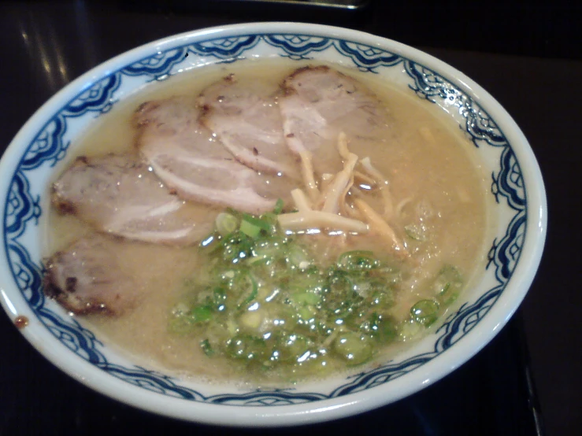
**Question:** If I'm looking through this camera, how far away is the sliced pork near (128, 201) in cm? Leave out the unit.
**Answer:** 26.2

